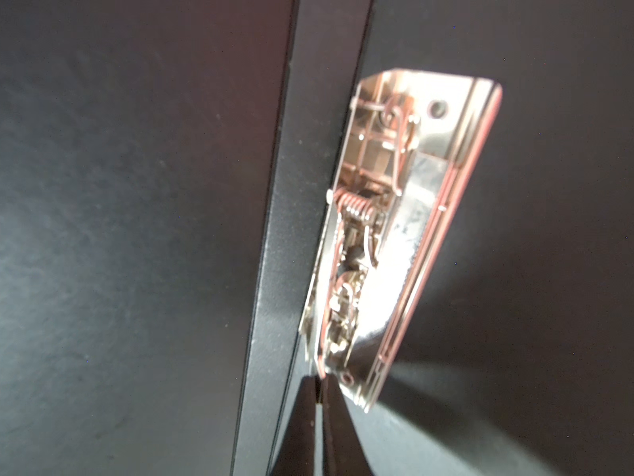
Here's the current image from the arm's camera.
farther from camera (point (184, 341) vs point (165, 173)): Point (184, 341).
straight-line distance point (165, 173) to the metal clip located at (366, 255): 0.060 m.
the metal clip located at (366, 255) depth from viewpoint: 0.080 m.
